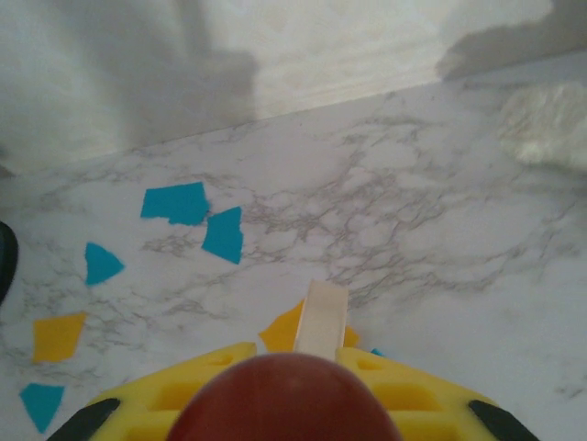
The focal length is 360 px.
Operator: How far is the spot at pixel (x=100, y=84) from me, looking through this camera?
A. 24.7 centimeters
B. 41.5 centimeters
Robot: B
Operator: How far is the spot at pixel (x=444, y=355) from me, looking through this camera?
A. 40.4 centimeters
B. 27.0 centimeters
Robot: B
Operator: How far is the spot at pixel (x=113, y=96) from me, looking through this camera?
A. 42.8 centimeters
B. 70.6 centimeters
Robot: A
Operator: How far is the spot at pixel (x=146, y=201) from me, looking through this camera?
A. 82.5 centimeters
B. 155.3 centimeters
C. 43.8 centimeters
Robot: C
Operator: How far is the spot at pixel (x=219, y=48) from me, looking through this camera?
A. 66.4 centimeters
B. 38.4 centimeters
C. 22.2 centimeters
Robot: B
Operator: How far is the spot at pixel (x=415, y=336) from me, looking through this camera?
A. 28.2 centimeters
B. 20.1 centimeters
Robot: A
